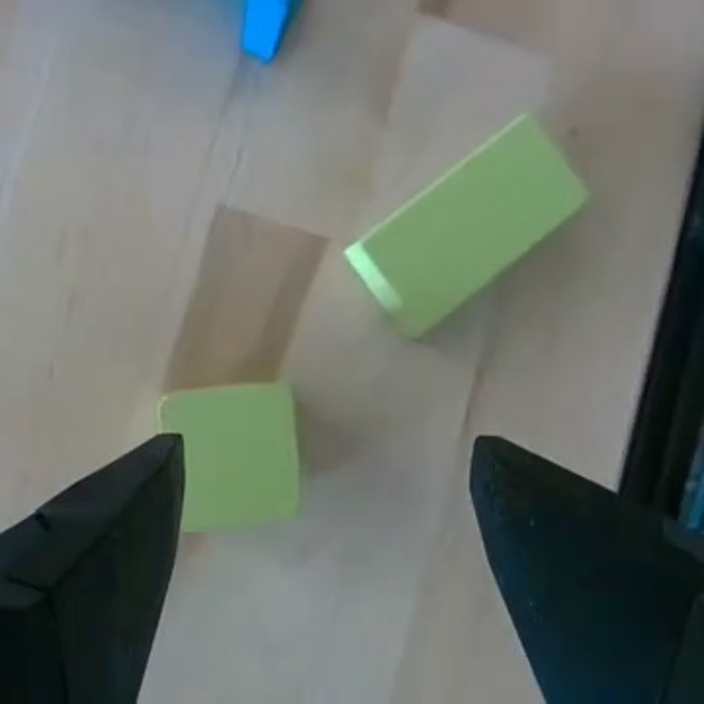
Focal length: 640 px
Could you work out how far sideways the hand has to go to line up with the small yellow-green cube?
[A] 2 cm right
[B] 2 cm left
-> B
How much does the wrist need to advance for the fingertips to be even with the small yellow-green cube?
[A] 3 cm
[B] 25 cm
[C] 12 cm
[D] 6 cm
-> A
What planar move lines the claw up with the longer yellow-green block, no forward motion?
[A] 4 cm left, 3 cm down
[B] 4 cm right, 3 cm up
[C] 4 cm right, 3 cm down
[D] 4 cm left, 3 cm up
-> B
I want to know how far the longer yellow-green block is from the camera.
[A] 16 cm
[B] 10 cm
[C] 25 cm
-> A
